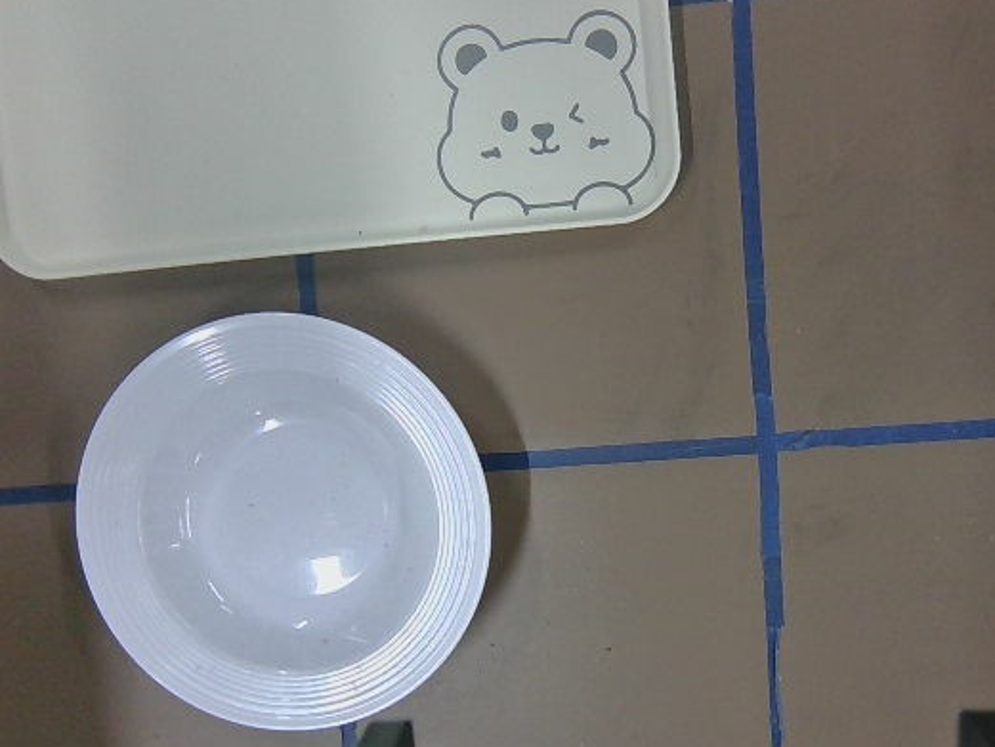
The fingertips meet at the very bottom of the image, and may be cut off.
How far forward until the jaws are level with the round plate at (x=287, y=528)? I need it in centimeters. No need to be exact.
33 centimeters in the pointing direction.

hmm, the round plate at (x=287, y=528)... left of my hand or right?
Easy: left.

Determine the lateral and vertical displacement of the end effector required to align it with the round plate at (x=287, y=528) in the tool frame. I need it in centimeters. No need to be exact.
It's 20 centimeters to the left and 4 centimeters down.

